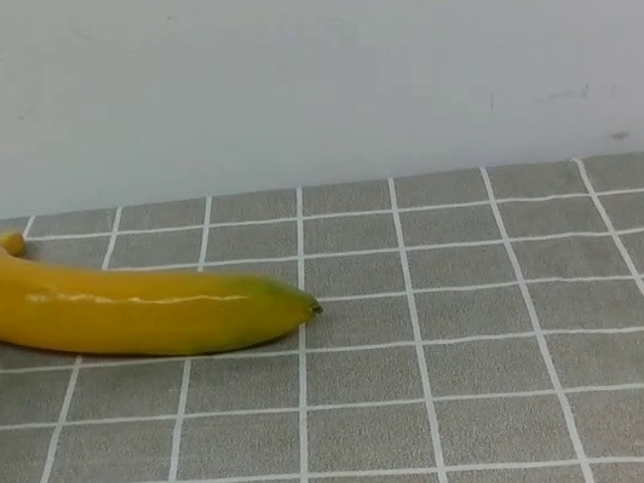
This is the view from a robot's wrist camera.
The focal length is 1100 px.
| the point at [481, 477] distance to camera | 373 mm |
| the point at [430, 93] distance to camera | 547 mm |
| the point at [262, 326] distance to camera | 450 mm |
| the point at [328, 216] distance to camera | 541 mm |
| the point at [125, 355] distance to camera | 463 mm |
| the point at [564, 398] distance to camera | 405 mm |
